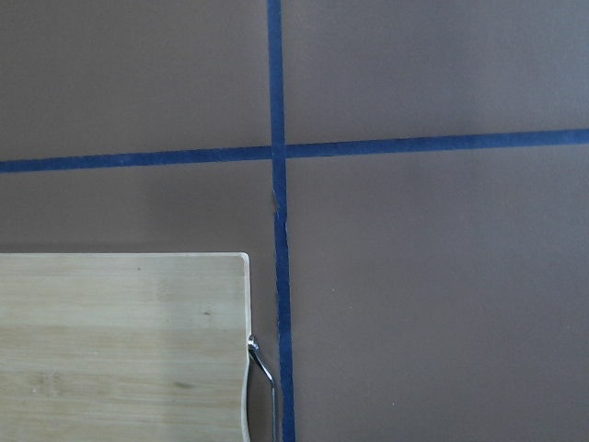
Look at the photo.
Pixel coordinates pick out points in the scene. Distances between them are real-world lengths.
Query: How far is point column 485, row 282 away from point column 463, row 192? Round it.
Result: 7cm.
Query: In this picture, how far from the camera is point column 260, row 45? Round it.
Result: 31cm.
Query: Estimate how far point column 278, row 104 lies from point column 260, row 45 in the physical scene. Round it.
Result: 4cm.
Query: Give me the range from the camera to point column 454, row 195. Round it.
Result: 30cm.
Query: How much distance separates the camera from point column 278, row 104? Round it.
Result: 31cm.
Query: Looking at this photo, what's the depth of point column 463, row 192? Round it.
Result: 30cm.
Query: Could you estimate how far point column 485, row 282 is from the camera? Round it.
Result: 30cm.
